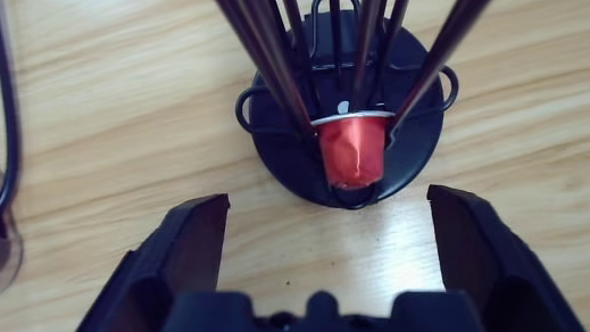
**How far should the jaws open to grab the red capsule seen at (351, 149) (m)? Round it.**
About 0.03m across.

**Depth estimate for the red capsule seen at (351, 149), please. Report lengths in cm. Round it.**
The camera is 13cm from the red capsule seen at (351, 149).

